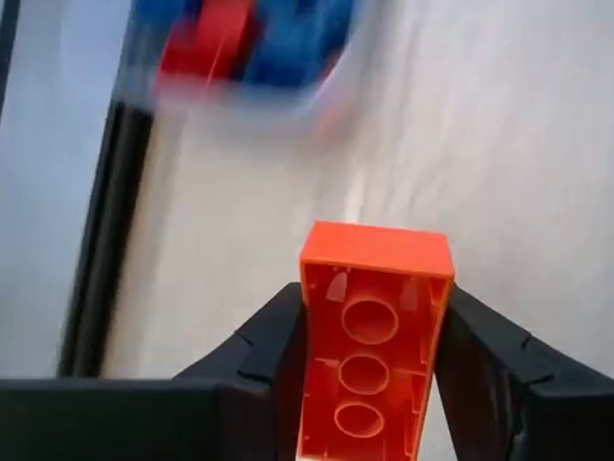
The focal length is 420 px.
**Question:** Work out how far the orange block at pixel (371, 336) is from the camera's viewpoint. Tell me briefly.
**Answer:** The distance from the camera to the orange block at pixel (371, 336) is 9.2 cm.

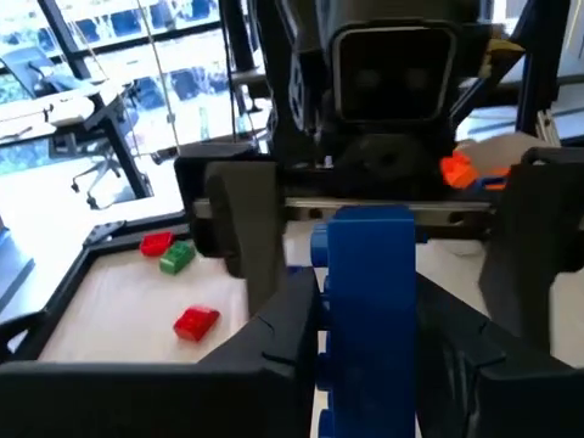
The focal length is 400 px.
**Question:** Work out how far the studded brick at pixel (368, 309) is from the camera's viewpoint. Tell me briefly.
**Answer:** The distance from the camera to the studded brick at pixel (368, 309) is 8.4 cm.

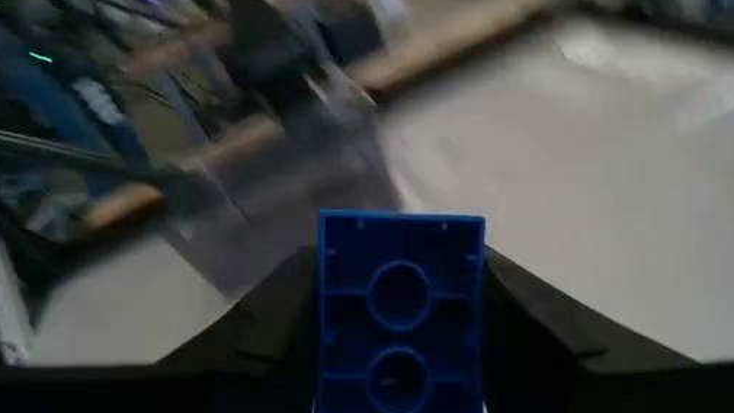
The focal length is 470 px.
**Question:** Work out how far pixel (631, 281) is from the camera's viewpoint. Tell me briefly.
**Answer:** The distance from the camera to pixel (631, 281) is 29.1 cm.

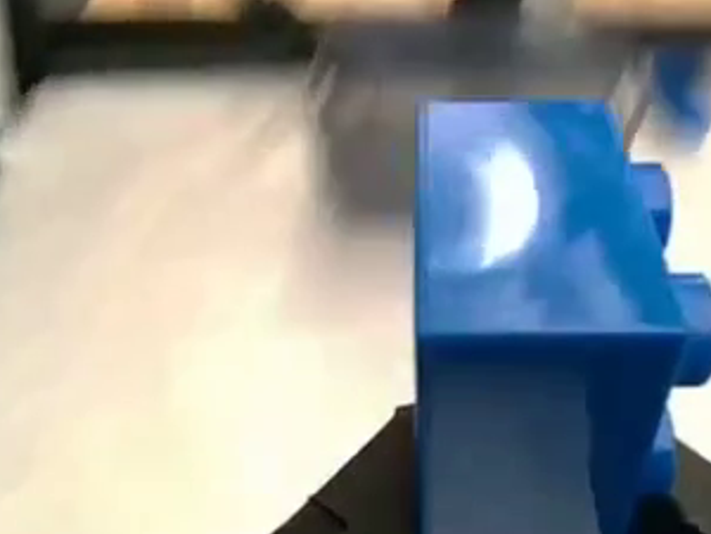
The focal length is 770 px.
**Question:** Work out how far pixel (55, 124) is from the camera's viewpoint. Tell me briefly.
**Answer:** The distance from the camera to pixel (55, 124) is 60.2 cm.

